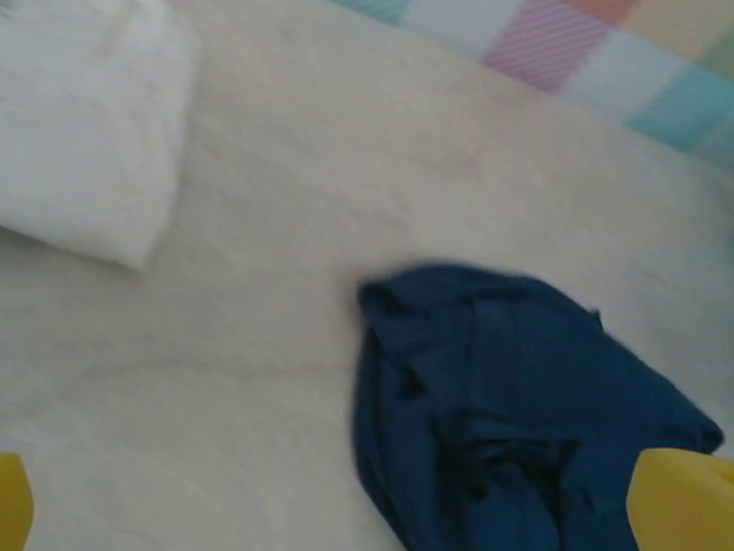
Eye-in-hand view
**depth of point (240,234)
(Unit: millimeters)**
344

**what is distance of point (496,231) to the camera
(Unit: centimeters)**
44.6

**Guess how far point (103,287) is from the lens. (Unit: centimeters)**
29.1

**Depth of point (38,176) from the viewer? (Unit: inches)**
10.6

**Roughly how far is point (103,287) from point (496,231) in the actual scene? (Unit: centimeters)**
27.7

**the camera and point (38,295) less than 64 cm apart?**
Yes.

